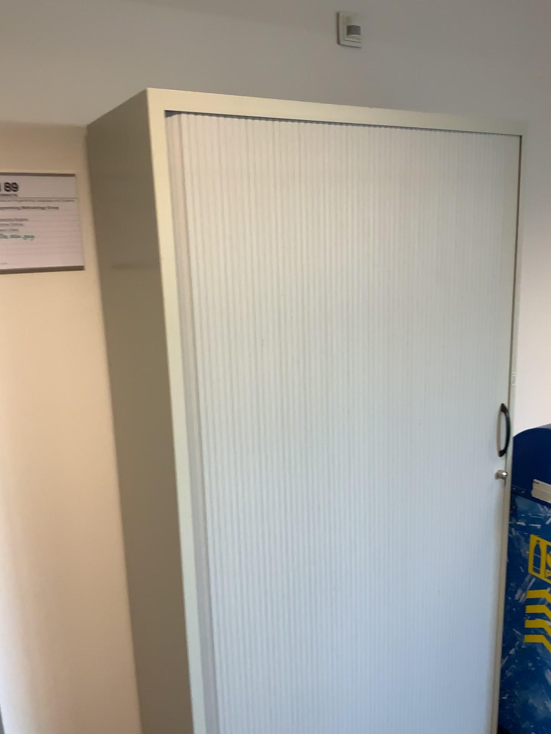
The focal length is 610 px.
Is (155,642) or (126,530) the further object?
(126,530)

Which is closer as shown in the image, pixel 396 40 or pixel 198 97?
pixel 198 97

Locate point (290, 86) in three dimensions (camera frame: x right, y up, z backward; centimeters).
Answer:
(4, 75, -168)

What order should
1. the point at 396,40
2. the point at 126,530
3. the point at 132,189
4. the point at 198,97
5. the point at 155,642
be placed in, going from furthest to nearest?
the point at 396,40 > the point at 126,530 > the point at 155,642 > the point at 132,189 > the point at 198,97

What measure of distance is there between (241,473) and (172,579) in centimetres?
26

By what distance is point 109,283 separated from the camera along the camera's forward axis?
56.6 inches

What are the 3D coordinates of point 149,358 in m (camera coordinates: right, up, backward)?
(-0.26, 0.00, -1.26)

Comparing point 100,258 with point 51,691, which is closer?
point 100,258

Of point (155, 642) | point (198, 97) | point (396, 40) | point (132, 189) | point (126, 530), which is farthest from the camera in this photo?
point (396, 40)

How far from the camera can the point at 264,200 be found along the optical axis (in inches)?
48.1

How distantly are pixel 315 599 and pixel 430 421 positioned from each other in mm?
521

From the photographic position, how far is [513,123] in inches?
81.1

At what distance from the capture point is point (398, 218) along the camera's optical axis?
140cm

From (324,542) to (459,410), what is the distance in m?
0.50

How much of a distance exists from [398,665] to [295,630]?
390 mm

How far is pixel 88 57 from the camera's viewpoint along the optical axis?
1399 millimetres

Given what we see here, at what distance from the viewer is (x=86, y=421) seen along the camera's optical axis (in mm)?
1525

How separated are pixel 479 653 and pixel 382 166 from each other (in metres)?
1.45

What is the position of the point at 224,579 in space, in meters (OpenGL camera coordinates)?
(-0.11, -0.47, -1.32)

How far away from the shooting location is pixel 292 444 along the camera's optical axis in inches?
53.3

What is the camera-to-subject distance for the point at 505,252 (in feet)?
5.34

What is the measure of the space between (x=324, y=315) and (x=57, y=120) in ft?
2.45

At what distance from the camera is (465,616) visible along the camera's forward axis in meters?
1.77
